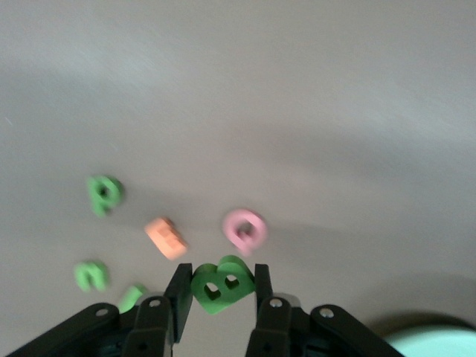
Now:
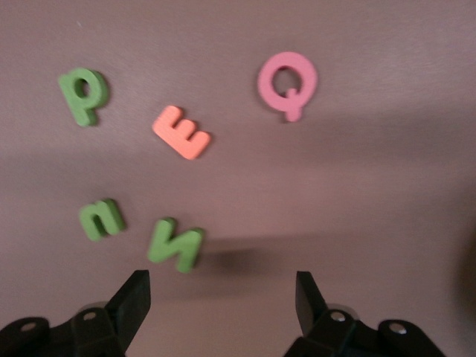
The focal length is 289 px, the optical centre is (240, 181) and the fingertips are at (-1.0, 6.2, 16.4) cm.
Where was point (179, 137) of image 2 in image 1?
[163, 243]
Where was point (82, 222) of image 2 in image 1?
[78, 277]
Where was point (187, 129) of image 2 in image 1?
[169, 237]
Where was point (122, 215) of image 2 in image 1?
[108, 278]
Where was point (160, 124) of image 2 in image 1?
[150, 228]
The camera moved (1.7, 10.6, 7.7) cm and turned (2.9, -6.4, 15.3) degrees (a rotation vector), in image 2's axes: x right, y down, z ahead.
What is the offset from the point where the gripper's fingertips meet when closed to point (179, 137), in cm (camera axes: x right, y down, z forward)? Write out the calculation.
Match in image 1: (163, 243)
Lens distortion: small
Corrected for the turn = (163, 243) rotated by (-2.9, 6.4, -15.3) degrees = (216, 271)
Parallax in y = 271 − 137 = 134 px
Pixels from centre = 271 − 181 = 90 px
Depth = (focal length × move down − pixels from centre × move ahead) / parallax = (289 × 10.6 − 90 × 7.7) / 134 = (3063.4 − 693) / 134 = 2370.4 / 134 = 17.7 cm
Right of the camera = (x − centre x) × depth / focal length = (179 − 240) × 17.7 / 289 = -3.7 cm
Down from the camera = (y − centre y) × depth / focal length = (137 − 181) × 17.7 / 289 = -2.7 cm
From the fingertips = (right, down, depth) − fingertips = (-3.7, -2.7, 17.7) − (-1.0, 6.2, 16.4) = (-2.7, -8.9, 1.3) cm
Is that point where the fingertips would close? no
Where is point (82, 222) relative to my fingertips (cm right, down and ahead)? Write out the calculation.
Match in image 1: (78, 277)
Lens distortion: small
Corrected for the turn = (78, 277) rotated by (-2.9, 6.4, -15.3) degrees = (146, 323)
Parallax in y = 323 − 222 = 101 px
Pixels from centre = 323 − 181 = 142 px
Depth = (focal length × move down − pixels from centre × move ahead) / parallax = (289 × 10.6 − 142 × 7.7) / 101 = (3063.4 − 1093.4) / 101 = 1970 / 101 = 19.5 cm
Right of the camera = (x − centre x) × depth / focal length = (82 − 240) × 19.5 / 289 = -10.7 cm
Down from the camera = (y − centre y) × depth / focal length = (222 − 181) × 19.5 / 289 = 2.8 cm
From the fingertips = (right, down, depth) − fingertips = (-10.7, 2.8, 19.5) − (-1.0, 6.2, 16.4) = (-9.7, -3.4, 3.1) cm
Is that point where the fingertips would close? no
